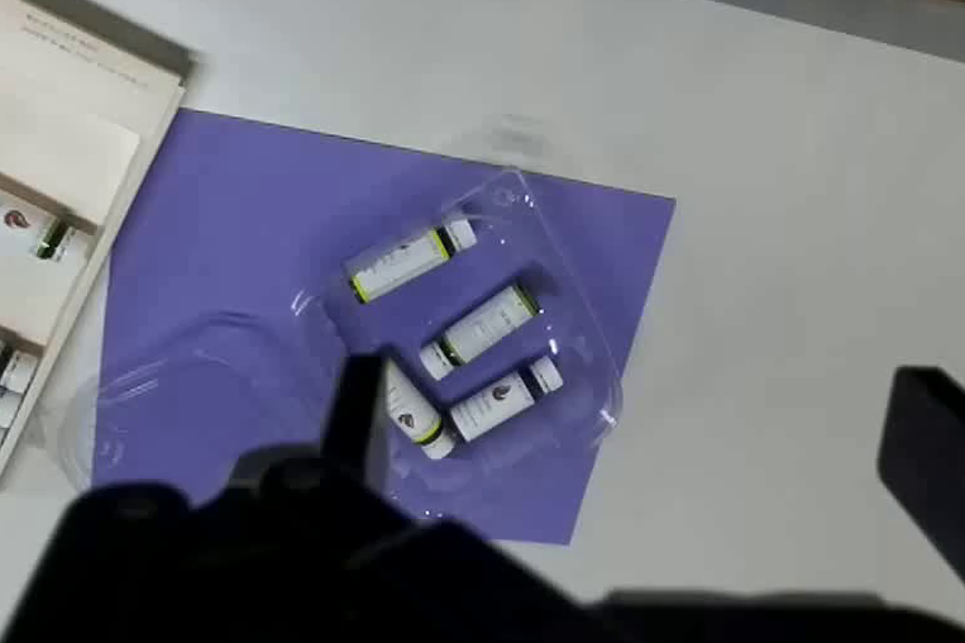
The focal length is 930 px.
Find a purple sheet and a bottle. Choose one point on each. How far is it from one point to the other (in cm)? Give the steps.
Purple sheet: at (256, 182), depth ~ 52.6 cm
Bottle: at (509, 306), depth ~ 56.1 cm
Gap in the image plane ~ 16.2 cm
Depth gap = 56.1 - 52.6 = 3.5 cm
Total distance = sqrt(gap in the image plane**2 + depth gap**2) = sqrt(16.2**2 + 3.5**2) = 16.6 cm
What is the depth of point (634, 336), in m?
0.617
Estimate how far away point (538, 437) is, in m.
0.631
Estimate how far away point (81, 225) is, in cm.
50.9
